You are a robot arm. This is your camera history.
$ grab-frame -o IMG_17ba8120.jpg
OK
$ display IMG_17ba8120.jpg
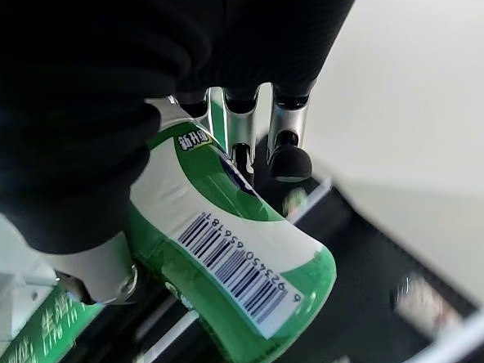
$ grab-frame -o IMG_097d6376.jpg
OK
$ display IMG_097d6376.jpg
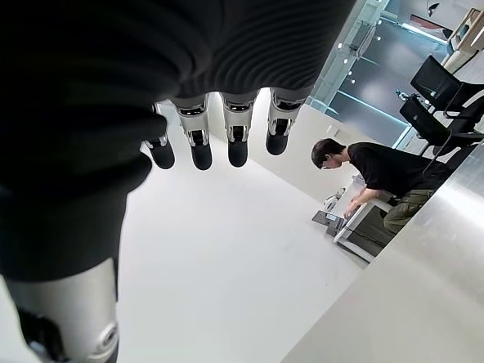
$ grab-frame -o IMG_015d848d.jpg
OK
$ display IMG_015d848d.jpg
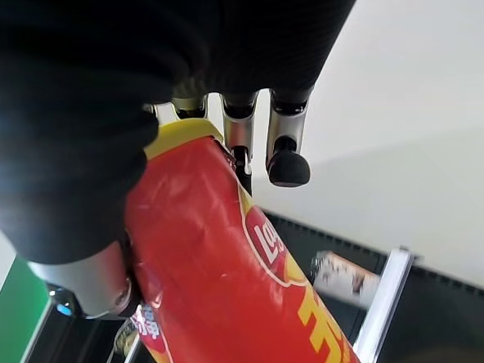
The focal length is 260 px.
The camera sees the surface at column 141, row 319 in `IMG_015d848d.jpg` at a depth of 8.3 cm.
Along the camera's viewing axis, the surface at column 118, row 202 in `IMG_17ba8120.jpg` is 7.1 cm out.
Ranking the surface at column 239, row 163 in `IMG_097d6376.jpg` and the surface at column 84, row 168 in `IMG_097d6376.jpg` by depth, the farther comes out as the surface at column 239, row 163 in `IMG_097d6376.jpg`.
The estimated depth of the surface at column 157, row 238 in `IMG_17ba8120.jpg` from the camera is 8.7 cm.
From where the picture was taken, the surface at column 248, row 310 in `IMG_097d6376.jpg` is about 85.9 cm away.
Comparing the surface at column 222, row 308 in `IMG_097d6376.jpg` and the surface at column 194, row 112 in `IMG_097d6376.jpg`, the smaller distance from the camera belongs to the surface at column 194, row 112 in `IMG_097d6376.jpg`.
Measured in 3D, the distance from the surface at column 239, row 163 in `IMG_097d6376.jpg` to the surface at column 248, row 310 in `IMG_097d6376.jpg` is 80.2 cm.
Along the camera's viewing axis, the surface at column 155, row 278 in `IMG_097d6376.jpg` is 80.2 cm out.
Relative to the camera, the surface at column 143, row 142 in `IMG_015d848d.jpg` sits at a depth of 6.1 cm.
